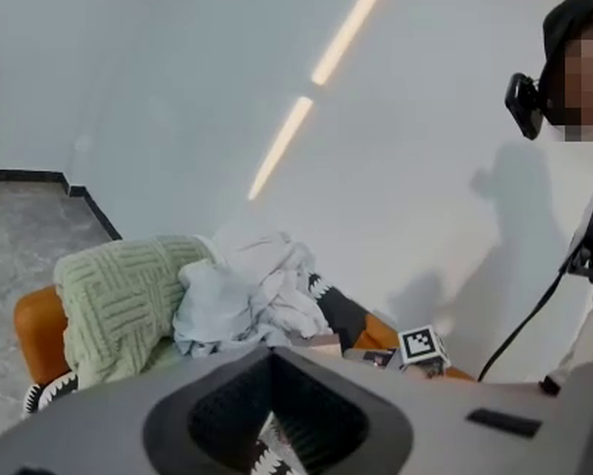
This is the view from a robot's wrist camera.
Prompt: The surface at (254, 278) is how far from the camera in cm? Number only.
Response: 49

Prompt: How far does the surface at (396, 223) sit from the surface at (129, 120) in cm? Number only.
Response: 134

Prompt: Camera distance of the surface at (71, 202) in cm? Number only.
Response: 101

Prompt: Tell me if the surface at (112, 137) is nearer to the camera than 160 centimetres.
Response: yes

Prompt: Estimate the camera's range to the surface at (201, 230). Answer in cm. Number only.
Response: 81

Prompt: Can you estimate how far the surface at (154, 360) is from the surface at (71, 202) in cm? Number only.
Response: 147

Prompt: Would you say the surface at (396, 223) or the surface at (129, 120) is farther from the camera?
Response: surface at (129, 120)

